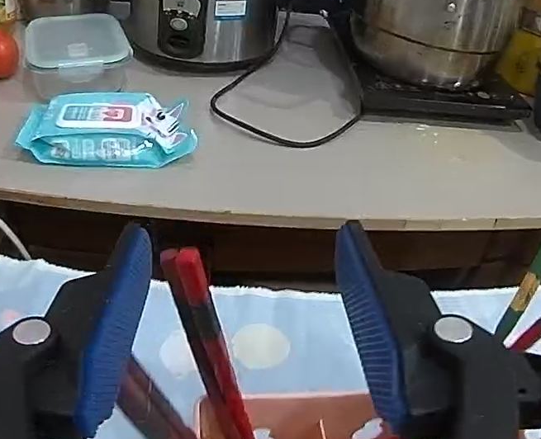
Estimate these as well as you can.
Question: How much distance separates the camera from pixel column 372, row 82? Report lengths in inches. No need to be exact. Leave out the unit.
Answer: 27

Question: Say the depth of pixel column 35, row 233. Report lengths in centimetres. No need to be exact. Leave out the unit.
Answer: 54

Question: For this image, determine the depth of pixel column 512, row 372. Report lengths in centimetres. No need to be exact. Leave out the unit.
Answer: 7

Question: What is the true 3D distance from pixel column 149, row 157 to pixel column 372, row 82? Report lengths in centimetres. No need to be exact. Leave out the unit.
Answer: 34

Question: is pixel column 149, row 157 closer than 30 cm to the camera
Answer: No.

